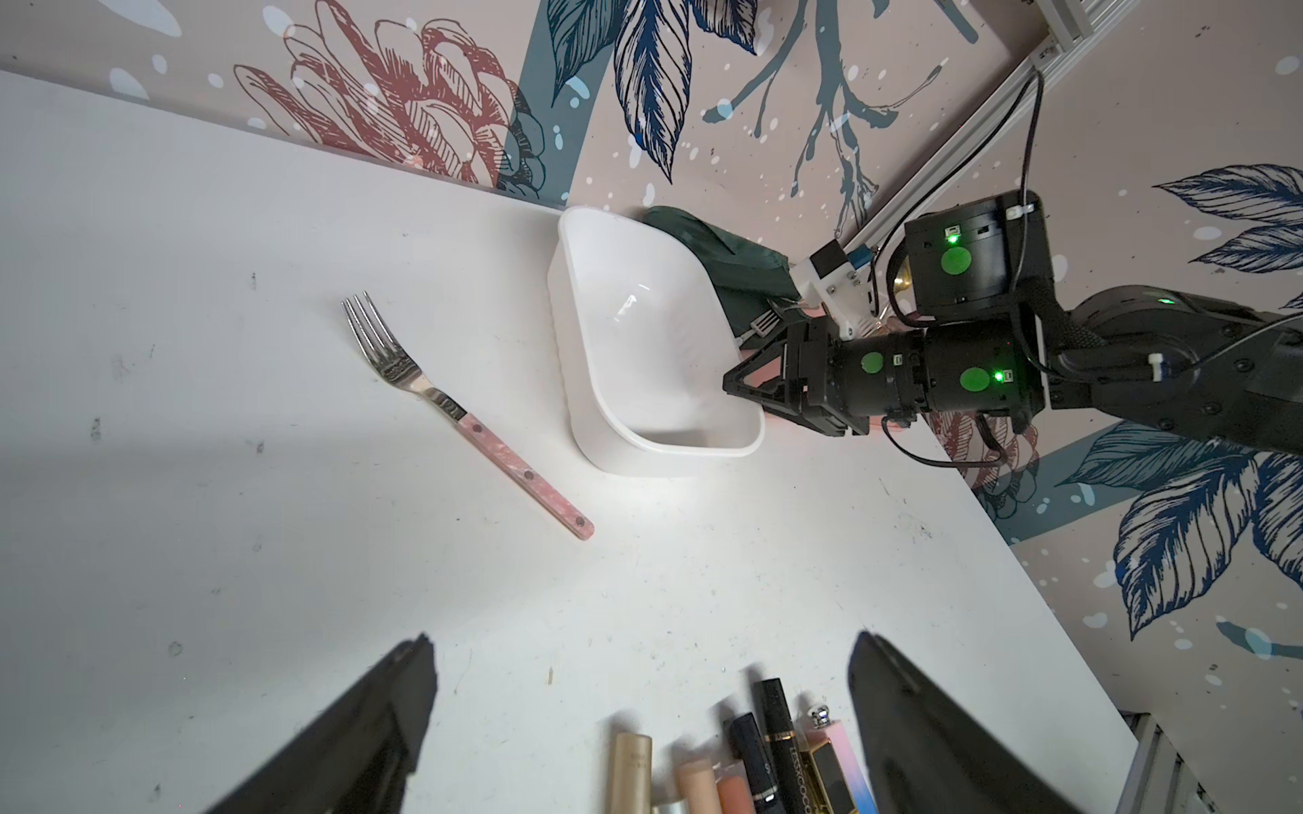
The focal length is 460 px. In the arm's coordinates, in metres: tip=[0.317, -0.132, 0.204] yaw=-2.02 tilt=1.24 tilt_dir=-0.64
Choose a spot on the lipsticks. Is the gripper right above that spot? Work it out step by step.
Lipsticks: pixel (761, 768)
Where the gripper would land: (451, 756)
Error right in the image ~ 0.178 m
Error up in the image ~ 0.000 m
Image right, in the arm's axes = (cos(yaw), sin(yaw)) = (cos(-2.02), sin(-2.02)) = (-0.434, -0.901)
Image up, in the arm's axes = (-sin(yaw), cos(yaw)) = (0.901, -0.434)
Move = error right * image right + error up * image up = 0.178 * (-0.434, -0.901) + 0.000 * (0.901, -0.434) = (-0.077, -0.160) m
New position = tip + move = (0.317, -0.132) + (-0.077, -0.160) = (0.240, -0.292) m
Length of the move = sqrt((-0.077)**2 + (-0.160)**2) = 0.178 m
Lined up (within 0.02 m)? 0.178 >= 0.02, so no
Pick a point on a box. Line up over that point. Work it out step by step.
Box: pixel (647, 338)
Where the gripper would land: (451, 756)
Error right in the image ~ 0.108 m
Error up in the image ~ 0.332 m
Image right, in the arm's axes = (cos(yaw), sin(yaw)) = (cos(-2.02), sin(-2.02)) = (-0.434, -0.901)
Image up, in the arm's axes = (-sin(yaw), cos(yaw)) = (0.901, -0.434)
Move = error right * image right + error up * image up = 0.108 * (-0.434, -0.901) + 0.332 * (0.901, -0.434) = (0.252, -0.241) m
New position = tip + move = (0.317, -0.132) + (0.252, -0.241) = (0.569, -0.373) m
Length of the move = sqrt(0.252**2 + (-0.241)**2) = 0.349 m
Lined up to begin with (within 0.02 m)? 0.349 >= 0.02, so no
